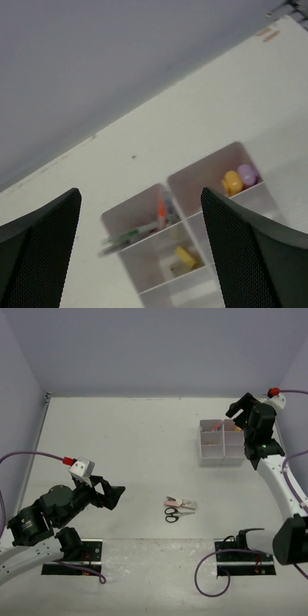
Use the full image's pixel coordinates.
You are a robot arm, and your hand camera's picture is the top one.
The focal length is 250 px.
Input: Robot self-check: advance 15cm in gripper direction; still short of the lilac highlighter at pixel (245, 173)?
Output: no
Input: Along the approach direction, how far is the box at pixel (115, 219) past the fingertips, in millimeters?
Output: The box at pixel (115, 219) is 65mm ahead.
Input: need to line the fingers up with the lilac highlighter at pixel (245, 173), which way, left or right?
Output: Pretty sure it's right.
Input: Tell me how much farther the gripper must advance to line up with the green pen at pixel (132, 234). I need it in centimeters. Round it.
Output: Roughly 5cm ahead of the tips.
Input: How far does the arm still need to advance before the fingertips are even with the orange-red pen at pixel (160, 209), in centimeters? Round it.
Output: About 7cm.
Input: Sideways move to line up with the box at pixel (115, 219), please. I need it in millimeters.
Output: Estimate: 34mm left.
